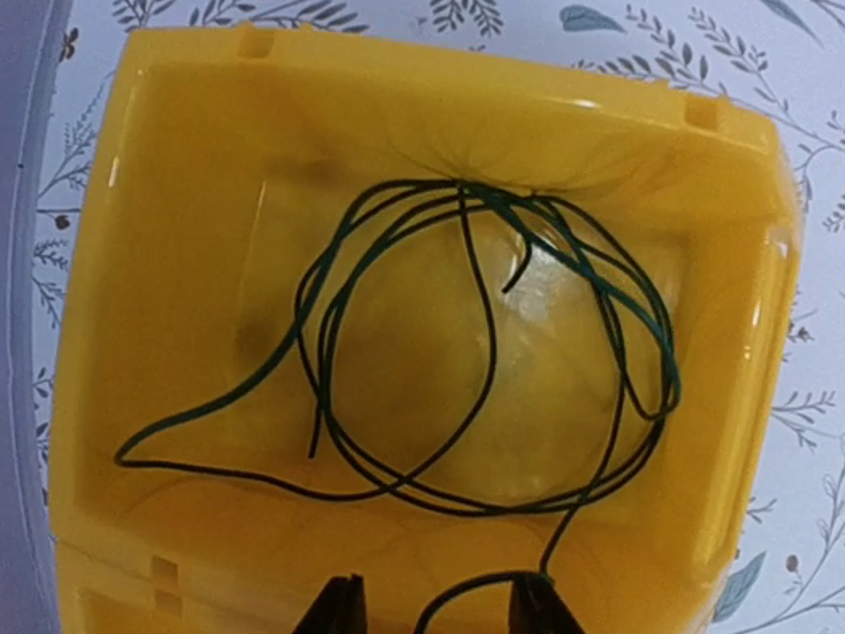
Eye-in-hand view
Input: My camera shows the yellow bin at (242, 136); should I move up or down in this frame to point straight at it?
Output: up
Input: Would a 0.04 meters advance of the TCP along its approach vector fall short of the yellow bin at (242, 136)? Yes or no?
Output: Yes
Input: Which direction, left or right, aligns the end effector with the yellow bin at (242, 136)?
Output: left
